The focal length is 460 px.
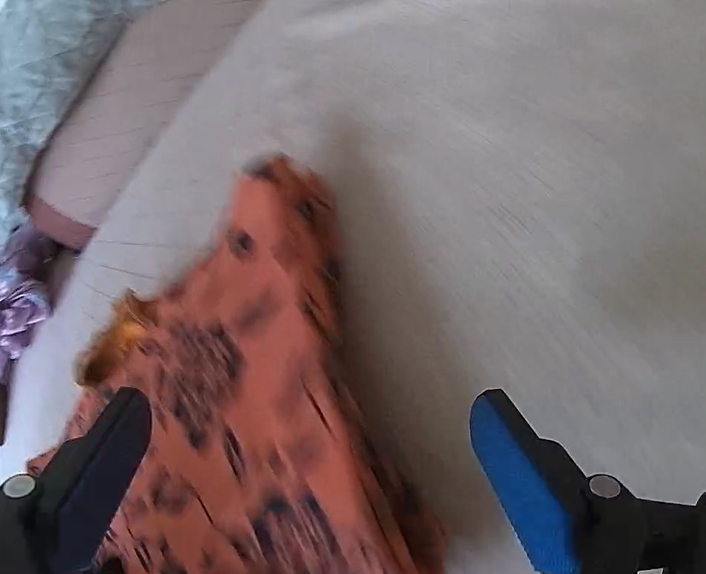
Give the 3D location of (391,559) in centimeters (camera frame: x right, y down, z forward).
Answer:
(1.5, 9.3, 13.9)

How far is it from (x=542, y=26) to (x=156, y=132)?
51.8 centimetres

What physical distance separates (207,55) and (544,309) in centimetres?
53.3

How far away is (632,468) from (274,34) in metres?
0.505

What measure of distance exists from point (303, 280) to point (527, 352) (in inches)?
4.16

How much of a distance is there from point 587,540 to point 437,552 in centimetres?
10.8

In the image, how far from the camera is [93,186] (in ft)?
1.940

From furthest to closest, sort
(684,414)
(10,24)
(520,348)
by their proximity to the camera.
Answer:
1. (10,24)
2. (520,348)
3. (684,414)

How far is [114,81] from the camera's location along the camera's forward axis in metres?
0.508

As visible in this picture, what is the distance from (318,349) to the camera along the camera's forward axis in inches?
7.61

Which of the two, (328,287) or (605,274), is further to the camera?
(328,287)

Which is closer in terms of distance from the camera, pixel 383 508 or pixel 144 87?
pixel 383 508

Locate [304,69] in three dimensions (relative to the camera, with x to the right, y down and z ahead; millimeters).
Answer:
(-39, -189, 370)

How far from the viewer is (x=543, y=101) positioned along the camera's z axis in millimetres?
203

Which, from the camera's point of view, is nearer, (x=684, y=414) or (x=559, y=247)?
(x=684, y=414)

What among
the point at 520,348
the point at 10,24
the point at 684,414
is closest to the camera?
the point at 684,414

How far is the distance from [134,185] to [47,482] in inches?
22.44

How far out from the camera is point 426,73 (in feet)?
0.860

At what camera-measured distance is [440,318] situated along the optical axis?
0.657ft

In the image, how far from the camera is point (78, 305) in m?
0.533

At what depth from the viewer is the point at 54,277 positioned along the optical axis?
672mm

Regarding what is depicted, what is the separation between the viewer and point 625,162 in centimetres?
16.8

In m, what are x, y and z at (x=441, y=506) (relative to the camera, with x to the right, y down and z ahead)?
(0.036, 0.086, 0.166)
